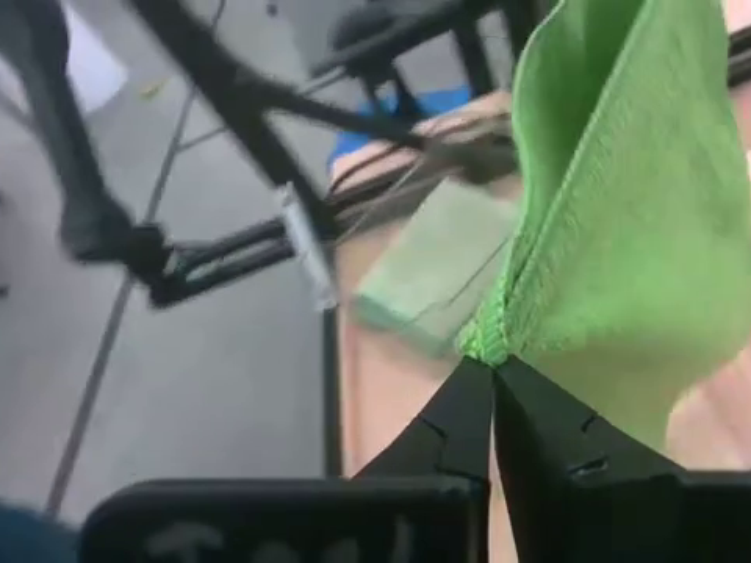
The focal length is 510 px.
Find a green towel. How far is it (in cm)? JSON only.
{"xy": [431, 279], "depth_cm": 52.1}
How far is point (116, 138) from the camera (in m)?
3.205
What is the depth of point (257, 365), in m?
1.688
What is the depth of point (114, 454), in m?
1.661
